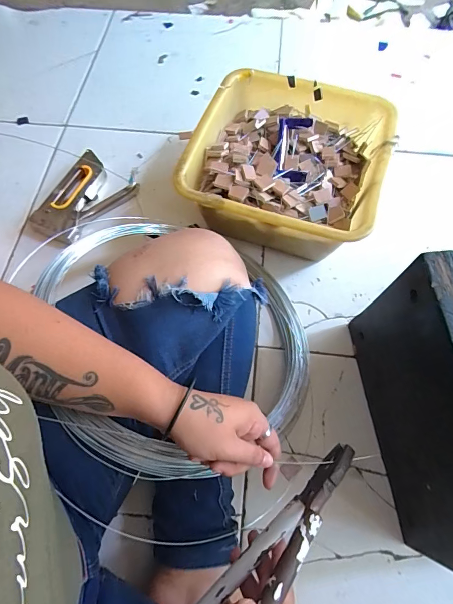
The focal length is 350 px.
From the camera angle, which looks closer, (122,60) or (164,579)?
(164,579)

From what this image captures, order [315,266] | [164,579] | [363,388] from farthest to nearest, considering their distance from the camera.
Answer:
[315,266] → [363,388] → [164,579]

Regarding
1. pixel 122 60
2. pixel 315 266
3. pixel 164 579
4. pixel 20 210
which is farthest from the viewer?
pixel 122 60

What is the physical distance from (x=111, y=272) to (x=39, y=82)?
2.084ft

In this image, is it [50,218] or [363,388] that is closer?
[363,388]

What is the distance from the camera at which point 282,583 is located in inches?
10.24

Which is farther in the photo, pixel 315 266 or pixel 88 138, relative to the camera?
pixel 88 138

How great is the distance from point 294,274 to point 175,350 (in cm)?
27.3

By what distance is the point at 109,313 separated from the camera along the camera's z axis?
36.2cm

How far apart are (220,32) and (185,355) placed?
2.708 ft

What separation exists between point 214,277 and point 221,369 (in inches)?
3.91

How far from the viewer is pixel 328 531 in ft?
1.394

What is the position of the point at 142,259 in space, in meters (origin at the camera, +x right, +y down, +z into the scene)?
(-0.094, -0.048, 0.393)

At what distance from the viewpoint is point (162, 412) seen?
0.290 metres

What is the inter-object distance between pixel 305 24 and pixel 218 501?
1180 millimetres

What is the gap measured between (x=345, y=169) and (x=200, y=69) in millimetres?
427

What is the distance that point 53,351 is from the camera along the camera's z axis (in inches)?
11.17

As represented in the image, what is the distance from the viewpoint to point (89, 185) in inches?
23.93

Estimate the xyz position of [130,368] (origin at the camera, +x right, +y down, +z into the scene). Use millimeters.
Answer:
(-80, 55, 296)

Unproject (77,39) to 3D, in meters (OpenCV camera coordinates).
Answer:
(-0.337, -0.592, 0.800)

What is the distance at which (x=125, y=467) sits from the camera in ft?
1.067

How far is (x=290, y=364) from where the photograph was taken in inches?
18.25

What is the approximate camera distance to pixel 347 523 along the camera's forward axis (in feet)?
1.406
